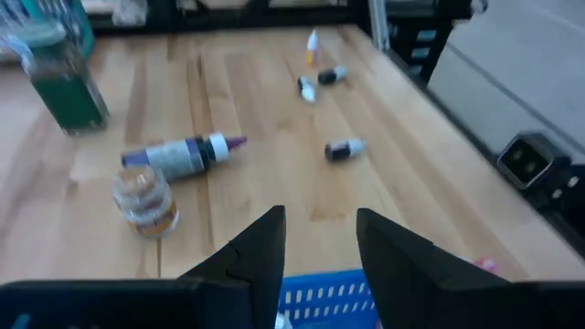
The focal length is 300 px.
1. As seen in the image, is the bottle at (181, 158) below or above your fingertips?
above
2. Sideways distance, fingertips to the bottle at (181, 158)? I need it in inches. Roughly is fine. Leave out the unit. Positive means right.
-5
